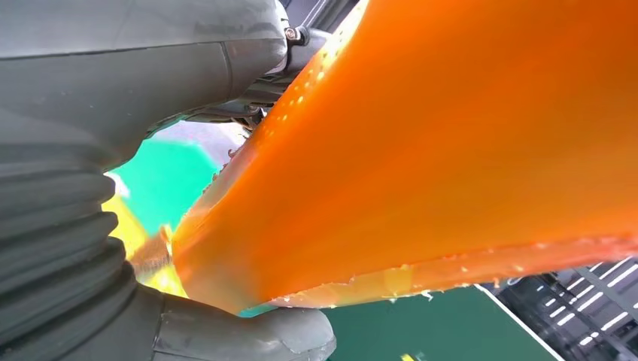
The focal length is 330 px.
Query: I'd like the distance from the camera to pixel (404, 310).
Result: 37.3 cm
